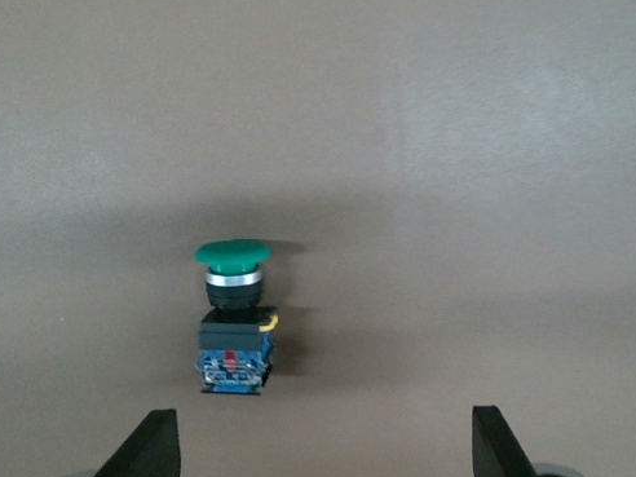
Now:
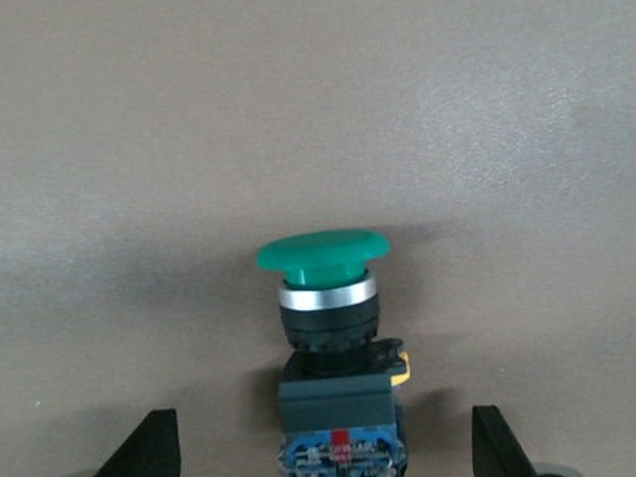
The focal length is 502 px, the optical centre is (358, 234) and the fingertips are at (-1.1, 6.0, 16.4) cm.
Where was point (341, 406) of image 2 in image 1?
[232, 339]
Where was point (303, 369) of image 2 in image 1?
[215, 316]
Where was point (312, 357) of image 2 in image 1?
[219, 311]
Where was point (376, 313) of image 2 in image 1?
[259, 290]
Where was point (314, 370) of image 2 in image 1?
[221, 318]
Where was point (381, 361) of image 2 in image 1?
[259, 317]
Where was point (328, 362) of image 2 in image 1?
[228, 315]
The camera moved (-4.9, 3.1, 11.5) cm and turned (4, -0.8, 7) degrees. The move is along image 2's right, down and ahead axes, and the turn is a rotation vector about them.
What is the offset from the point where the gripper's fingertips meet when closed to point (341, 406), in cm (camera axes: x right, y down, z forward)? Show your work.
Match in image 1: (232, 339)
Lens distortion: small
Without the rotation = (232, 339) rotated by (-4, 0.8, -7) degrees = (253, 390)
Parallax in x = 253 − 341 = -88 px
Pixels from centre = 253 − 358 = -105 px
Depth = (focal length × move right − pixels from centre × move ahead) ÷ parallax = (502 × (-4.9) − (-105) × 11.5) ÷ (-88) = (-2459.8 − (-1207.5)) ÷ (-88) = -1252.3 ÷ (-88) = 14.2 cm
Right of the camera = (x − centre x) × depth ÷ focal length = (341 − 358) × 14.2 ÷ 502 = -0.5 cm
Down from the camera = (y − centre y) × depth ÷ focal length = (406 − 234) × 14.2 ÷ 502 = 4.9 cm
Offset = (right, down, depth) − fingertips = (-0.5, 4.9, 14.2) − (-1.1, 6.0, 16.4) = (0.6, -1.1, -2.2) cm
Is that point where the fingertips would close? maybe
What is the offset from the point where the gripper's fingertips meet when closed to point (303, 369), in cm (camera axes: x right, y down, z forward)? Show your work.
Match in image 1: (215, 316)
Lens distortion: small
Without the rotation = (215, 316) rotated by (-4, 0.8, -7) degrees = (234, 369)
Parallax in x = 234 − 303 = -69 px
Pixels from centre = 234 − 358 = -124 px
Depth = (focal length × move right − pixels from centre × move ahead) ÷ parallax = (502 × (-4.9) − (-124) × 11.5) ÷ (-69) = (-2459.8 − (-1426)) ÷ (-69) = -1033.8 ÷ (-69) = 15.0 cm
Right of the camera = (x − centre x) × depth ÷ focal length = (303 − 358) × 15.0 ÷ 502 = -1.6 cm
Down from the camera = (y − centre y) × depth ÷ focal length = (369 − 234) × 15.0 ÷ 502 = 4.0 cm
Offset = (right, down, depth) − fingertips = (-1.6, 4.0, 15.0) − (-1.1, 6.0, 16.4) = (-0.5, -2.0, -1.4) cm
Is that point where the fingertips would close? no
